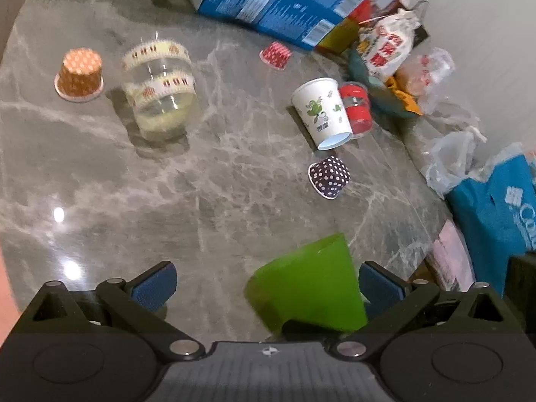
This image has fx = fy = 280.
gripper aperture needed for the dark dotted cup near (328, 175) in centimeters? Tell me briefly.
For the dark dotted cup near (328, 175), the width is 4.3 cm.
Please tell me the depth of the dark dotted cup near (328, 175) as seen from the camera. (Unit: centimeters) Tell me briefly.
From the viewpoint of this photo, the dark dotted cup near (328, 175) is 31.3 cm away.
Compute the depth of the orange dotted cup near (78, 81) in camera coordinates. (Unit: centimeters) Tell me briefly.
The estimated depth of the orange dotted cup near (78, 81) from the camera is 18.3 cm.
